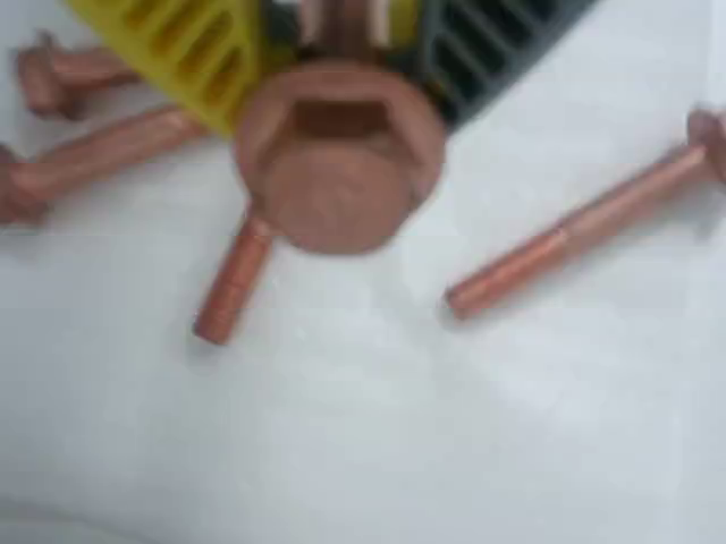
> i need the depth for the point at x=267, y=315
(Unit: centimeters) Leave out the unit.
24.5
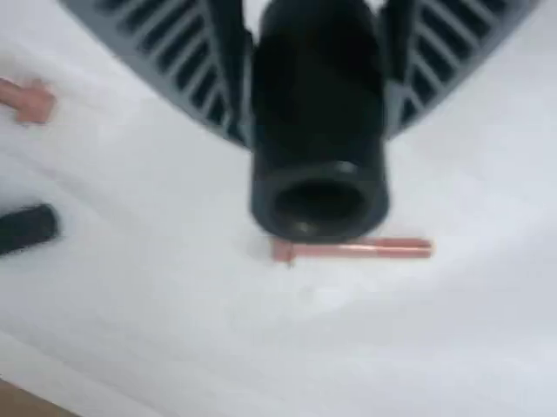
> i need the depth for the point at x=212, y=64
(Unit: centimeters) Leave out the unit.
10.3
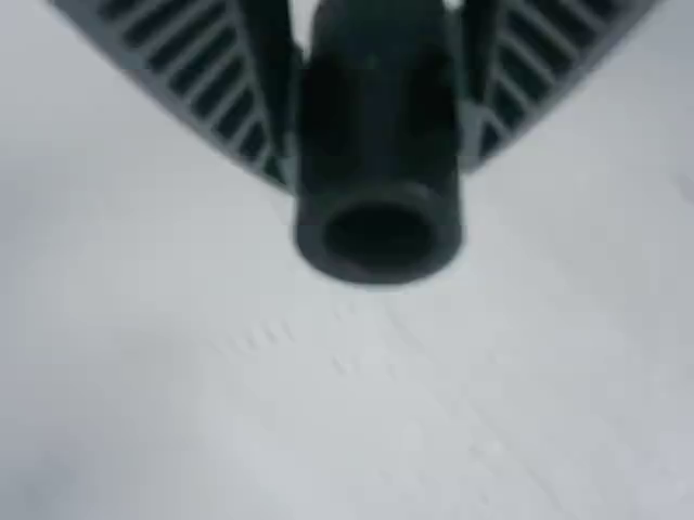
> i need the depth for the dark sleeve near x=381, y=233
(Unit: centimeters) Leave out the unit.
9.1
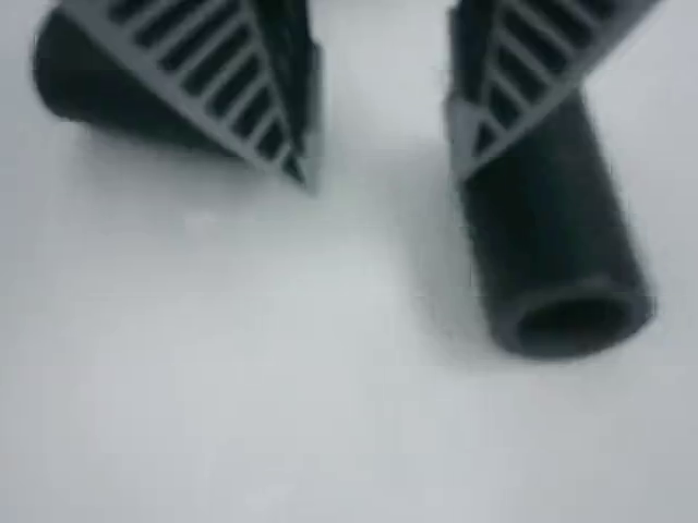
> i need the depth for the point at x=507, y=124
(Unit: centimeters) Leave out the unit.
8.5
